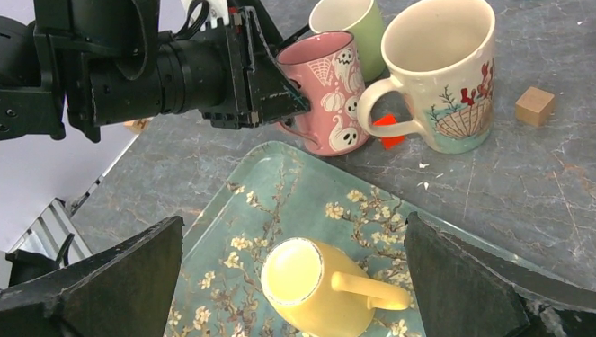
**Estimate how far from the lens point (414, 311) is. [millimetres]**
351 millimetres

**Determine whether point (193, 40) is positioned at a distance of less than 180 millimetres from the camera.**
no

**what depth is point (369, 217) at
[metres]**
0.420 metres

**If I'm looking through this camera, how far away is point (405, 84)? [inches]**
13.3 inches

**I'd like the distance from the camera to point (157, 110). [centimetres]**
30.1 centimetres

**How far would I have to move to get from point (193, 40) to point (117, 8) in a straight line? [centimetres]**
8.5 centimetres

